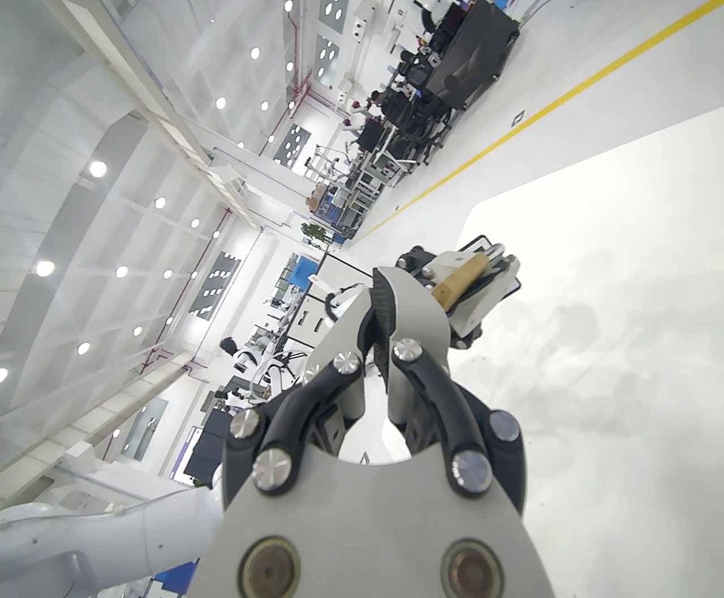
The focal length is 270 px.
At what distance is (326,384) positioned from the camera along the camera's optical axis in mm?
79

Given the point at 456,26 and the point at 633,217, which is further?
the point at 456,26

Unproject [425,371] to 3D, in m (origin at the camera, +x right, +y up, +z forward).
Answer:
(0.017, -0.026, 0.079)

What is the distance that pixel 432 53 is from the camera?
3.641 meters

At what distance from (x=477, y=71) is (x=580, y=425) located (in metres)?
4.207

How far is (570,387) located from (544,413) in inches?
1.67

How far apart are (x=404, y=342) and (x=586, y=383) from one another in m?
0.306

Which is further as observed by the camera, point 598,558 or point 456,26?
point 456,26

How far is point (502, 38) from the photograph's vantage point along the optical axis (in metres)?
3.116

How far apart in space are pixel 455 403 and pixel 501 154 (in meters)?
2.682

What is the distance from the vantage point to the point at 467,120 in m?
3.492

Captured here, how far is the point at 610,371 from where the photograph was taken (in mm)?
263

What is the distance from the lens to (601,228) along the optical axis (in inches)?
13.44

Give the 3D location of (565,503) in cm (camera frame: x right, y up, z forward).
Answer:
(19.1, -21.5, 24.4)

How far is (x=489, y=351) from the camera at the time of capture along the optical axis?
1.402 ft

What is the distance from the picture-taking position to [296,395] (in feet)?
0.249

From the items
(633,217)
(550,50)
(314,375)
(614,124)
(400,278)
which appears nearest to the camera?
(314,375)

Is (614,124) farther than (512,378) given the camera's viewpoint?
Yes

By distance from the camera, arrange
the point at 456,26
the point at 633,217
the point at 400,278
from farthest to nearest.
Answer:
the point at 456,26 > the point at 633,217 > the point at 400,278

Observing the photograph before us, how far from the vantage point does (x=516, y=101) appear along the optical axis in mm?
2418

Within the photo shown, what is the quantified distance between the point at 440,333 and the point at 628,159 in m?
0.445

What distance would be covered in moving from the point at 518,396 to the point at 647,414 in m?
0.141

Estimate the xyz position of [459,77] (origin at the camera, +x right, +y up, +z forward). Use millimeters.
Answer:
(1162, 2667, 3393)
